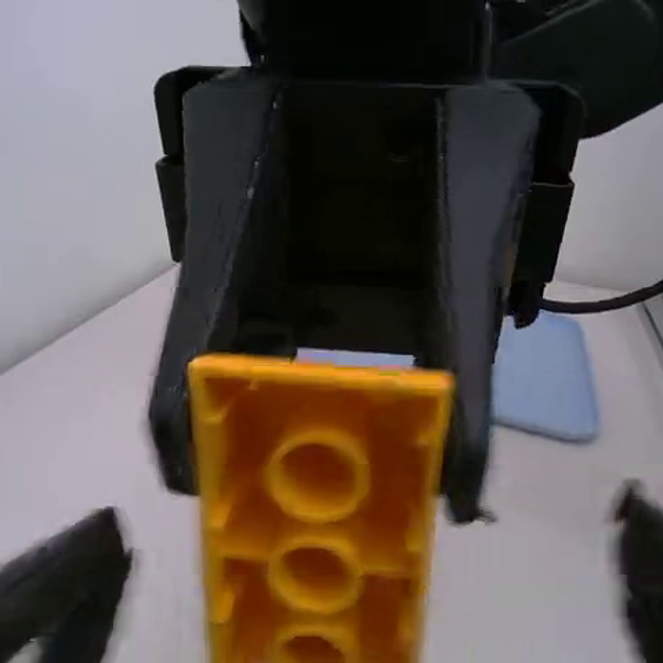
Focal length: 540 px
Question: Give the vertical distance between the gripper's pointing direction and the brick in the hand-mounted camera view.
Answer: 2.1 cm up

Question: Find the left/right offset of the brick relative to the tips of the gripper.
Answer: 0.7 cm left

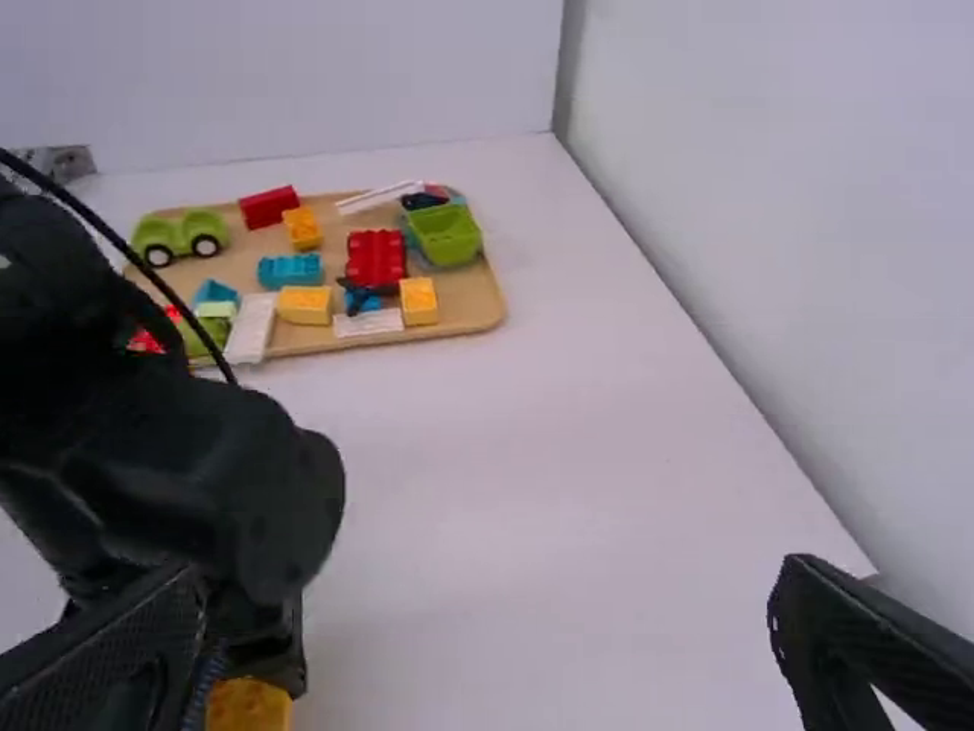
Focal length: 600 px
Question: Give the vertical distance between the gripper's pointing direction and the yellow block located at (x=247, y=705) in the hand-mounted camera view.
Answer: 21.6 cm down

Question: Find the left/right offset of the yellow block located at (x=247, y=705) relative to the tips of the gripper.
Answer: 12.6 cm left

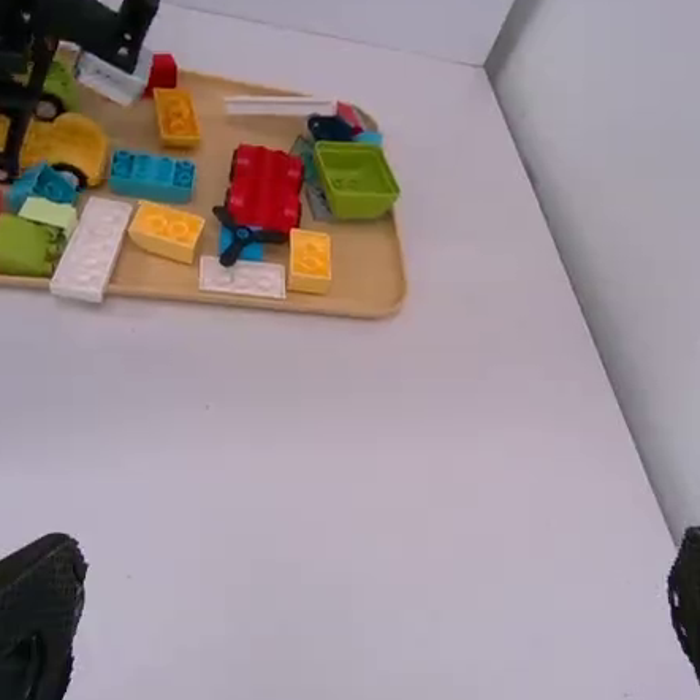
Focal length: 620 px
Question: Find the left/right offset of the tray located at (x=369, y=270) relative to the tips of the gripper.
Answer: 1.1 cm left

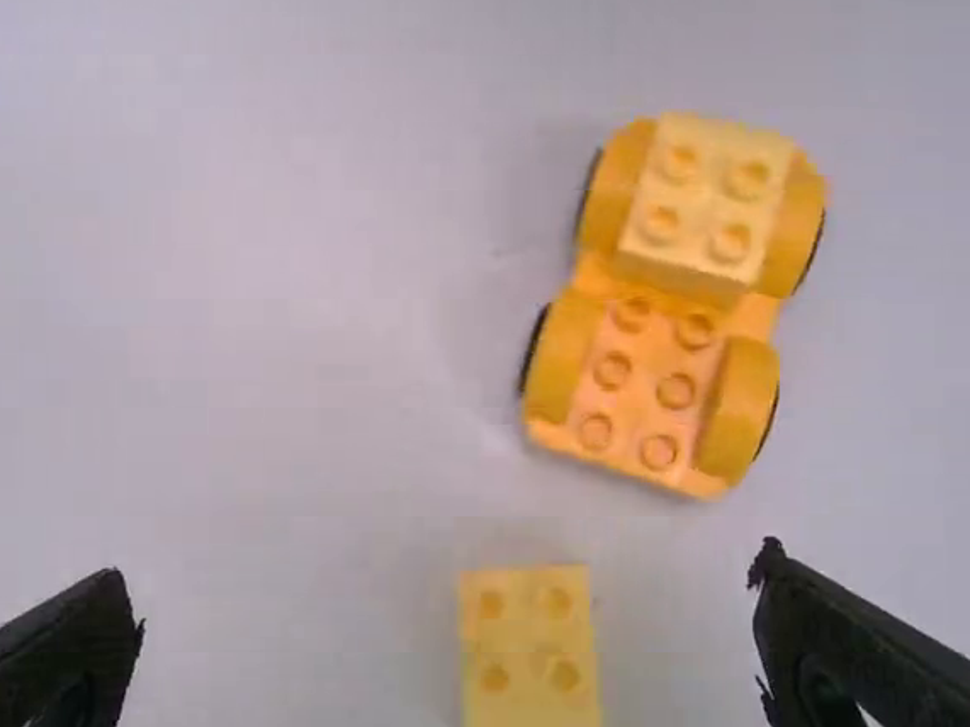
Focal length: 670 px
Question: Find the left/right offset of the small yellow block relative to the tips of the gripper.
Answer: 2.0 cm right

